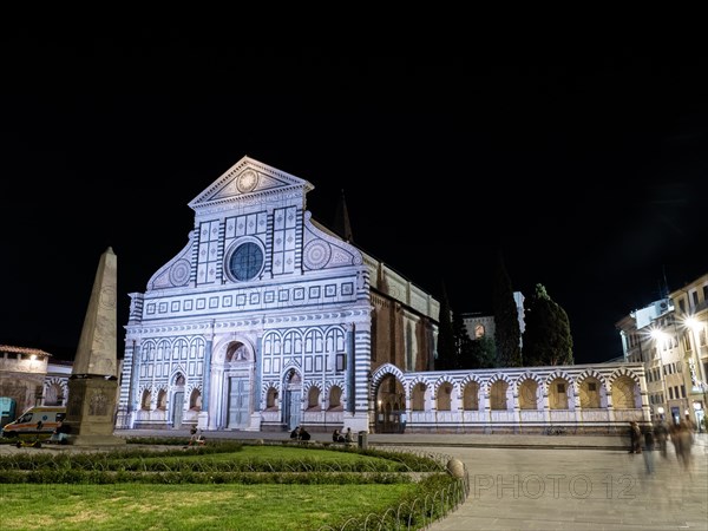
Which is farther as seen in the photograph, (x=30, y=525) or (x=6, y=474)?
(x=6, y=474)

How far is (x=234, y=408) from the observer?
40.5m

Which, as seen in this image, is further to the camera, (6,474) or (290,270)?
(290,270)

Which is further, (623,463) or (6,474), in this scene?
(623,463)

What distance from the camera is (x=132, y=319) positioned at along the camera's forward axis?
4556 cm

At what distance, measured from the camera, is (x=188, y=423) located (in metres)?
41.0

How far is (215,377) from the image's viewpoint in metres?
40.9

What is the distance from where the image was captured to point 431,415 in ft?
118

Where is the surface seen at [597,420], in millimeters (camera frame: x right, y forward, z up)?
(14303, 32750, -9108)

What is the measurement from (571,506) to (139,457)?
11833 millimetres

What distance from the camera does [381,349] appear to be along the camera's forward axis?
40.2 meters

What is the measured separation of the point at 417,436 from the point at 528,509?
2246 centimetres

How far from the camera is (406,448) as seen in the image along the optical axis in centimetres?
2438

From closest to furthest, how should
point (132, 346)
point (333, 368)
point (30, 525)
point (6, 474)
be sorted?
point (30, 525)
point (6, 474)
point (333, 368)
point (132, 346)

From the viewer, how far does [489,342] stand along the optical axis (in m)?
61.4

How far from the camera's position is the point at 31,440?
81.4ft

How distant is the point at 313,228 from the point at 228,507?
31.9 m

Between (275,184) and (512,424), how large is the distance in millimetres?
23899

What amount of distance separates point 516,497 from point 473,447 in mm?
16548

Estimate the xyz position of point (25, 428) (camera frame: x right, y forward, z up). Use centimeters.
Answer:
(-1629, 2766, -810)

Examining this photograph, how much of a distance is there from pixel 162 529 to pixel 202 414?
33944 millimetres

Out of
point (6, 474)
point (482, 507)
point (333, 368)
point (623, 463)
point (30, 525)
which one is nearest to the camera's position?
point (30, 525)

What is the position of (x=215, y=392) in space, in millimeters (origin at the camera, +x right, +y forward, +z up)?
(-10127, 40750, -9265)
